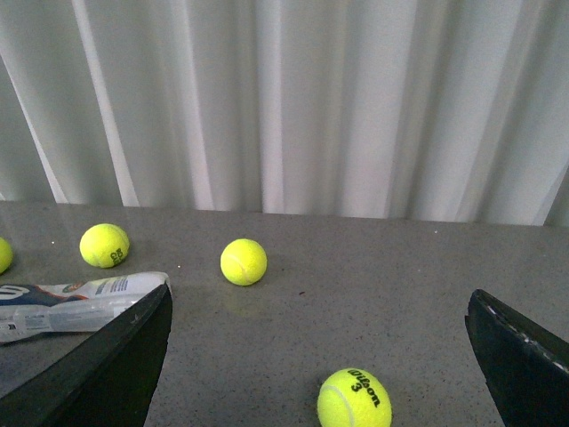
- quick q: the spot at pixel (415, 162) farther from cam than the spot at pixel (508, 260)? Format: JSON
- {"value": true}
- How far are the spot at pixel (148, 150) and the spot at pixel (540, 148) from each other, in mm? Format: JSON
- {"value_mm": 726}
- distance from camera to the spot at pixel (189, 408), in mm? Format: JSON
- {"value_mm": 361}
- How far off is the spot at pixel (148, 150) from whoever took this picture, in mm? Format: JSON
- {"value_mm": 688}
